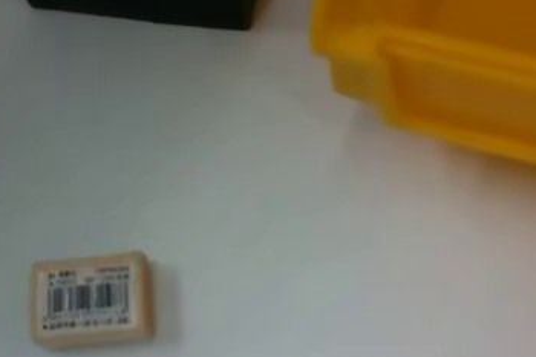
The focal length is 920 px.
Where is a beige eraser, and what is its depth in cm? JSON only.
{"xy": [86, 301], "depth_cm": 24.3}
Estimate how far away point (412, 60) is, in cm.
19.4
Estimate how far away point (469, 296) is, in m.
0.23
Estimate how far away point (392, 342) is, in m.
0.23
